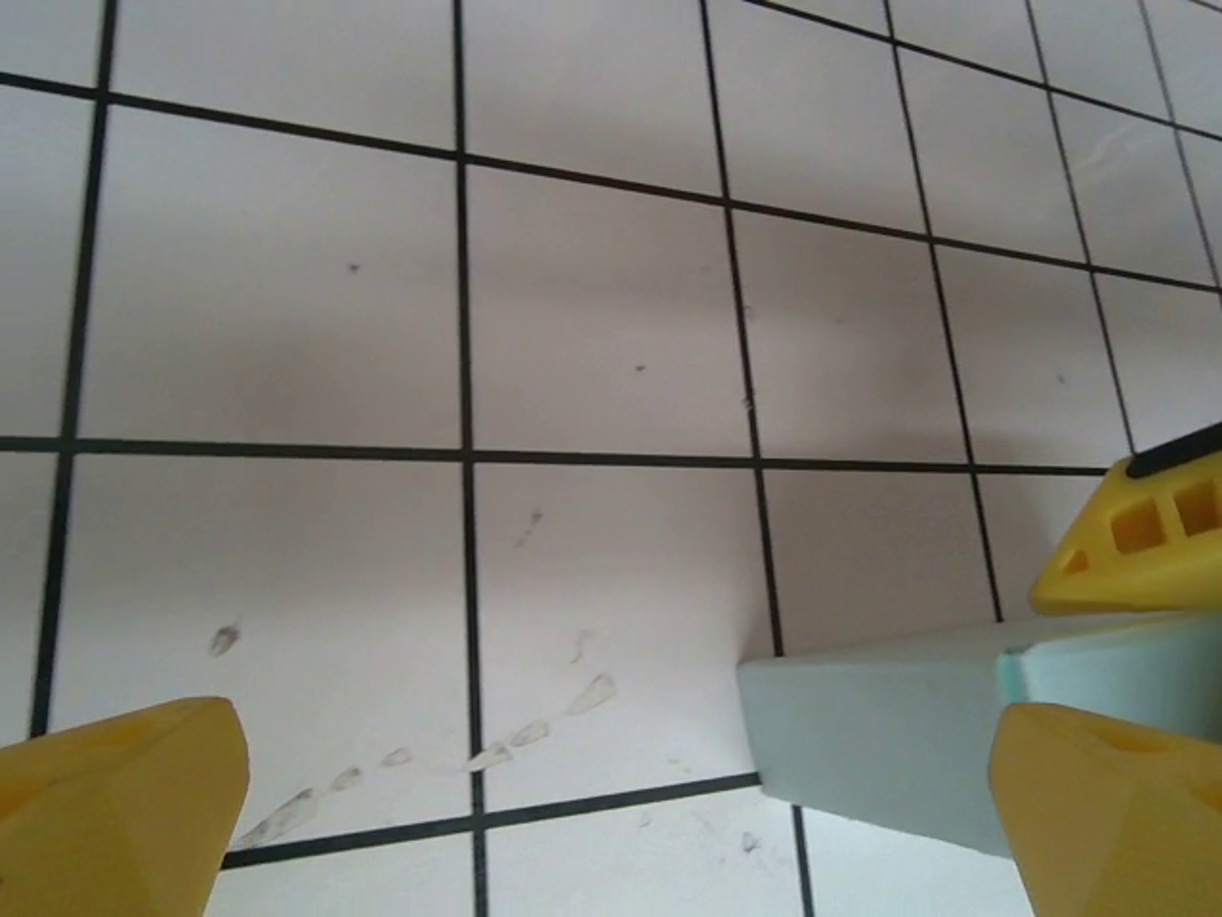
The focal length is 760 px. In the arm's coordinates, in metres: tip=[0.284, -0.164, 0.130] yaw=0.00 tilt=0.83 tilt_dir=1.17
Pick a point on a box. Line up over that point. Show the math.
Box: at (898, 734)
Where the gripper would land: (436, 708)
Error right in the picture ~ 0.096 m
Error up in the picture ~ -0.005 m
Picture right, in the arm's axes = (cos(yaw), sin(yaw)) = (cos(0.00), sin(0.00)) = (1.000, 0.000)
Picture up, in the arm's axes = (-sin(yaw), cos(yaw)) = (0.000, 1.000)
Move = error right * picture right + error up * picture up = 0.096 * (1.000, 0.000) + (-0.005) * (0.000, 1.000) = (0.096, -0.005) m
Target = tip + move = (0.284, -0.164) + (0.096, -0.005) = (0.380, -0.169) m
Length of the move = sqrt(0.096**2 + (-0.005)**2) = 0.096 m
Lined up before moving (within 0.02 m)? 0.096 >= 0.02, so no
